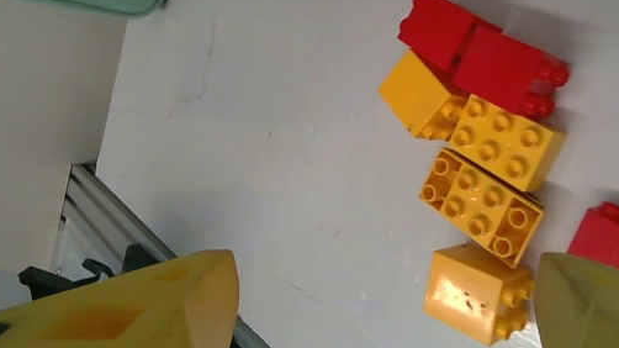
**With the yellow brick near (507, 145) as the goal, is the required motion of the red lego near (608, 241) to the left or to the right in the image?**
left

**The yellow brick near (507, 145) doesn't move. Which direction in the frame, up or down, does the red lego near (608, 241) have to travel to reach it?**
up

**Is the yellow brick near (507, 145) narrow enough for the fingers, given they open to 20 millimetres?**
no

